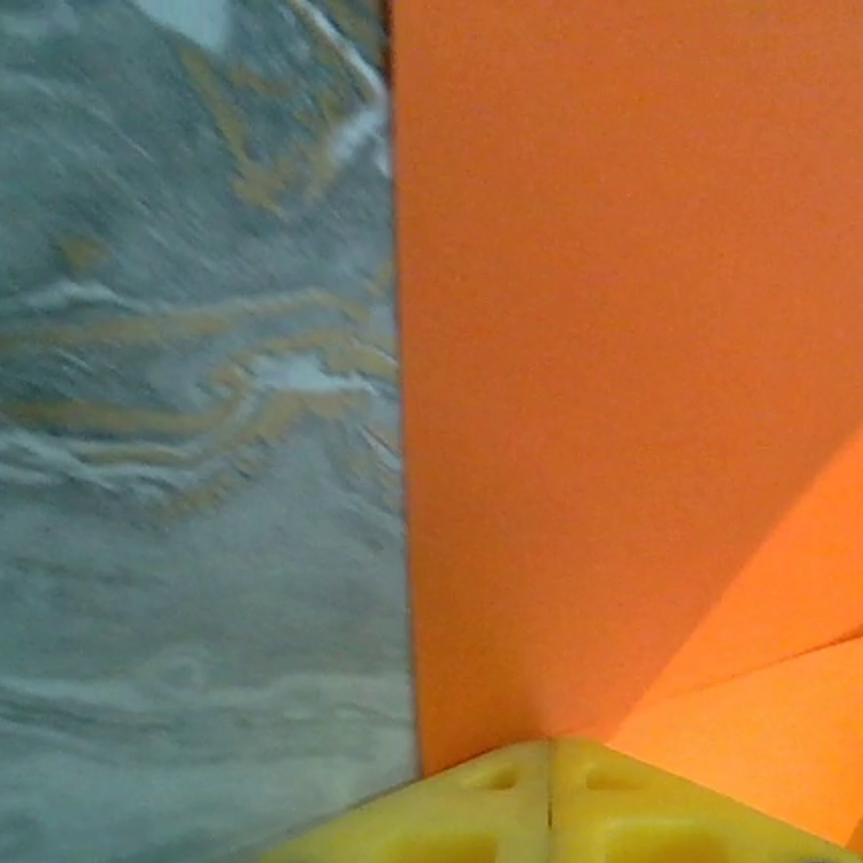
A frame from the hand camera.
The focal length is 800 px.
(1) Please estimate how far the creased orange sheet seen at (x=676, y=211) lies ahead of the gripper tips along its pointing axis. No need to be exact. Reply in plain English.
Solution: The creased orange sheet seen at (x=676, y=211): 0.03 m.
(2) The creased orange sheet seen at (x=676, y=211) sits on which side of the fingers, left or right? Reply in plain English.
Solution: For the creased orange sheet seen at (x=676, y=211), it's right.
